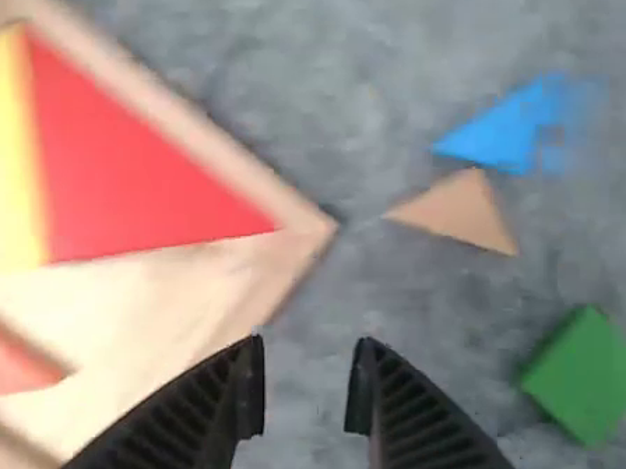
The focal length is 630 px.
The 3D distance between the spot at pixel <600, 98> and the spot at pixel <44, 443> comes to 8.4 in.
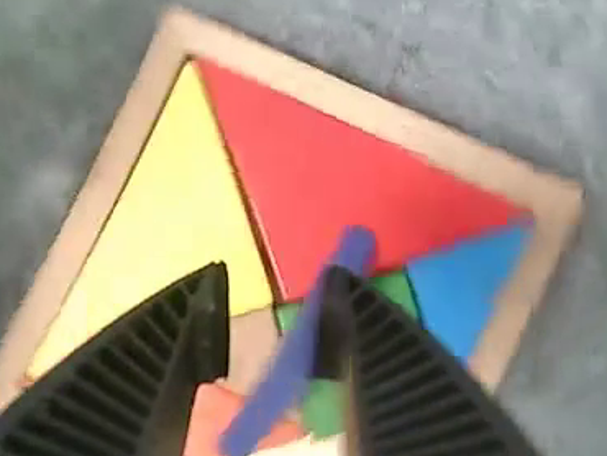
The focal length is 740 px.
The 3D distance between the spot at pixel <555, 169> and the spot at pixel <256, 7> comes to 3.7 in.
